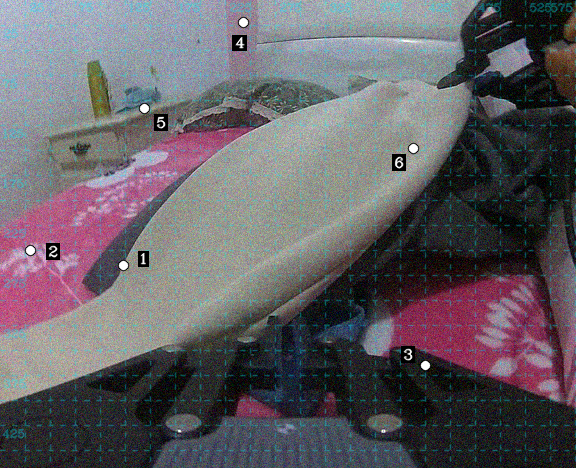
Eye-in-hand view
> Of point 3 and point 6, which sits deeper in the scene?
point 6
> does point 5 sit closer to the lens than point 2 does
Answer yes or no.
no
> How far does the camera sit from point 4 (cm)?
95.7
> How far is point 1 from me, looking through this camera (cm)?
24.5
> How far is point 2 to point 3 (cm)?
45.3
